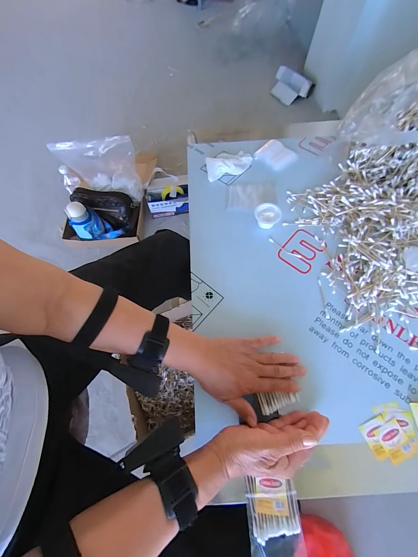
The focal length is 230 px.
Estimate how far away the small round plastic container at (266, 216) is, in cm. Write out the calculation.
Edges: (254, 216), (282, 216)
Actual size ~ 5.8 cm
Apparent size = 282 - 254 = 28 px
Depth = focal length * actual size / apparent size = 230 * 5.8 / 28 = 47.6 cm
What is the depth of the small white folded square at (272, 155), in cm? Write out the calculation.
Edges: (261, 146), (288, 166)
Actual size ~ 8.4 cm
Apparent size = sqrt((288 - 261)**2 + (166 - 146)**2) = 34 px
Depth = focal length * actual size / apparent size = 230 * 8.4 / 34 = 56.8 cm
